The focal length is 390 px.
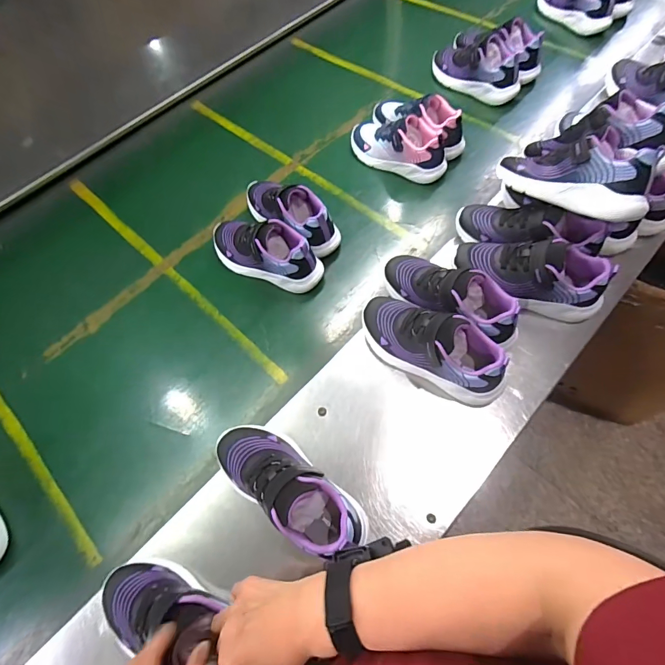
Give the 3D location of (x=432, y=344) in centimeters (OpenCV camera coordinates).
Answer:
(12.9, 1.5, 50.6)

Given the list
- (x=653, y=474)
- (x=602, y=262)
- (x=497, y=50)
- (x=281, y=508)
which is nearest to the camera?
(x=281, y=508)

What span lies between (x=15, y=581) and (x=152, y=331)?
390 mm

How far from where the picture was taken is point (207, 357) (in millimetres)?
642

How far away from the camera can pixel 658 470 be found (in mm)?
1183

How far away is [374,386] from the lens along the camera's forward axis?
574 mm

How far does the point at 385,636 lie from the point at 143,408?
45.6 cm

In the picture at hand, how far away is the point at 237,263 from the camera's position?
715mm

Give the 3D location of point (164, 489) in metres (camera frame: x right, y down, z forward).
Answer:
(-0.247, 0.229, 0.573)

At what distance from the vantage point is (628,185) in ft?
1.680

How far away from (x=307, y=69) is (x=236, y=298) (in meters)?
0.688

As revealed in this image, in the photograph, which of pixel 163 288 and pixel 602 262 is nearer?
pixel 602 262

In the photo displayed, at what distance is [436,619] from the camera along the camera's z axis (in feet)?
0.891

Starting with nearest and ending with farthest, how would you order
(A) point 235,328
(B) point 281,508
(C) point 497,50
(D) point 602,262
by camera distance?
(B) point 281,508 < (D) point 602,262 < (A) point 235,328 < (C) point 497,50

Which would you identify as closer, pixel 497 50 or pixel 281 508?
pixel 281 508

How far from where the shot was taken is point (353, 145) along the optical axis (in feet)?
2.762

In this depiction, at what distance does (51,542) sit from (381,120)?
3.143ft

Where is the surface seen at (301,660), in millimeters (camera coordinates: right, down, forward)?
(-24, 259, 308)

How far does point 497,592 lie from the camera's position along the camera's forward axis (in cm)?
25.6

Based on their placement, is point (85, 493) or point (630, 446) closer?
point (85, 493)

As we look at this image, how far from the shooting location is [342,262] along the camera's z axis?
2.357ft

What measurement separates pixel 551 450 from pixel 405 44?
145.6 cm

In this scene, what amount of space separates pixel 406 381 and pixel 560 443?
943 millimetres
